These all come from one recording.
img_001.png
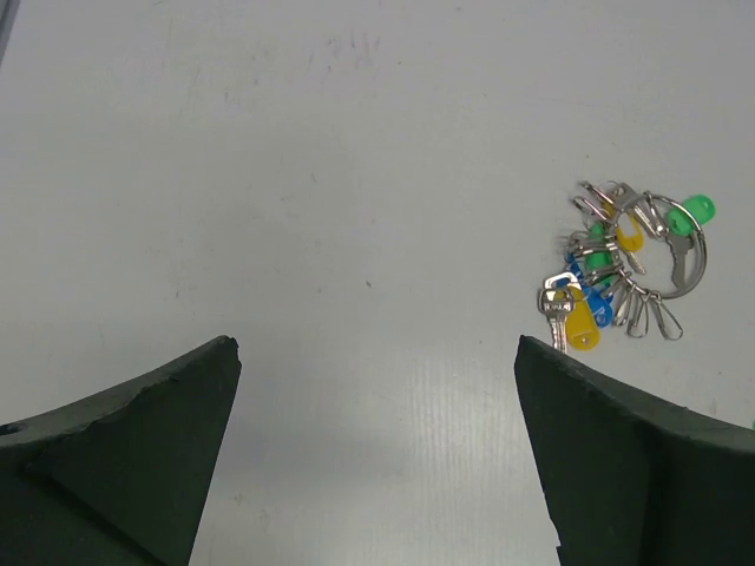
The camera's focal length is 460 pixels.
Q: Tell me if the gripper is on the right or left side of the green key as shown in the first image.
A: Left
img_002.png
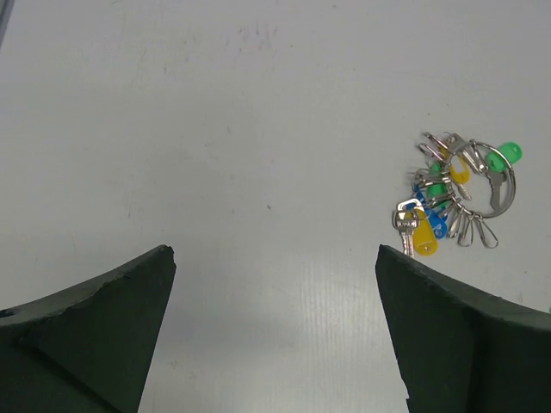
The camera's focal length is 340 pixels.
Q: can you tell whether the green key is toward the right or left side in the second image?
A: Right
